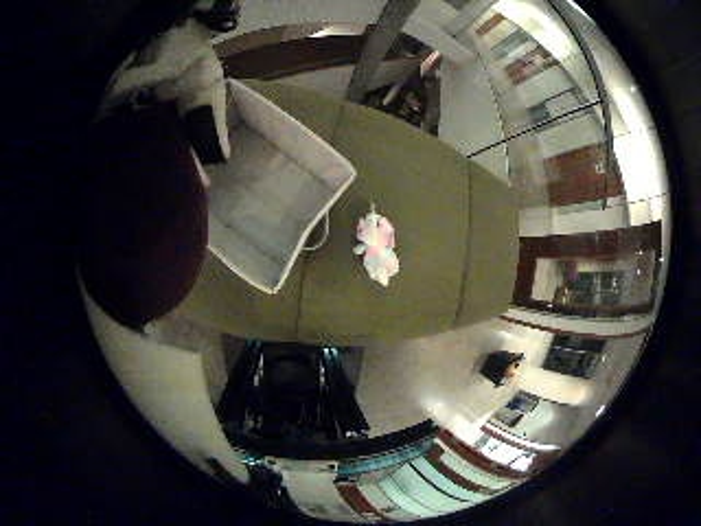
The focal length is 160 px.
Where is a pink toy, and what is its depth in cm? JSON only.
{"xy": [375, 231], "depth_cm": 34.0}
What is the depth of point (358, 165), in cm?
43.7
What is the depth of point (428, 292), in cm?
49.3
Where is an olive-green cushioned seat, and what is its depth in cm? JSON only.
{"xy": [452, 213], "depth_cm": 56.1}
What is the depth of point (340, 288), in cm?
39.6
